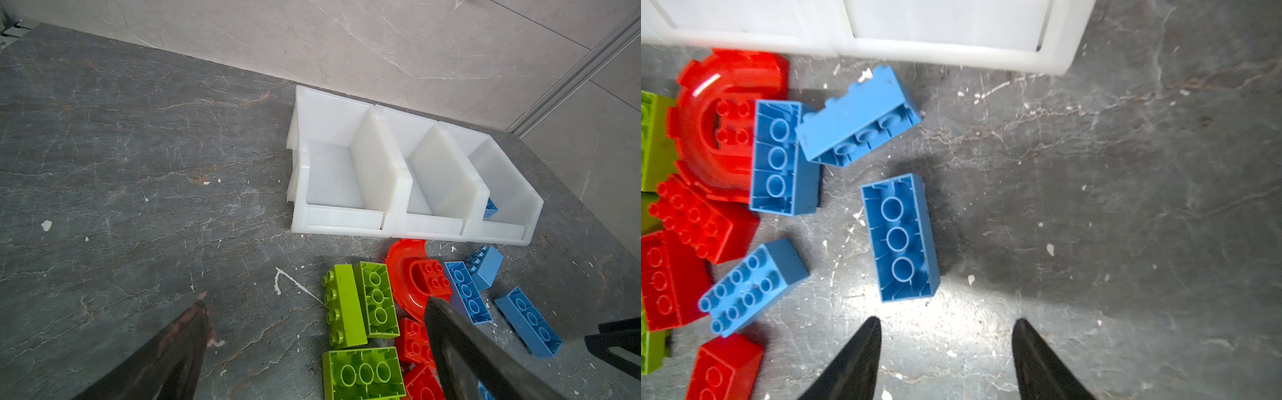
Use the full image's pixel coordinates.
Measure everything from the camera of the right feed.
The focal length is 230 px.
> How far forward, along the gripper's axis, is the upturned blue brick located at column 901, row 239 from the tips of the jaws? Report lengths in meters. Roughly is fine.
0.04 m
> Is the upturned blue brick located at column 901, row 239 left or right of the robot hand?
left
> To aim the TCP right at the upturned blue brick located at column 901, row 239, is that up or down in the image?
up
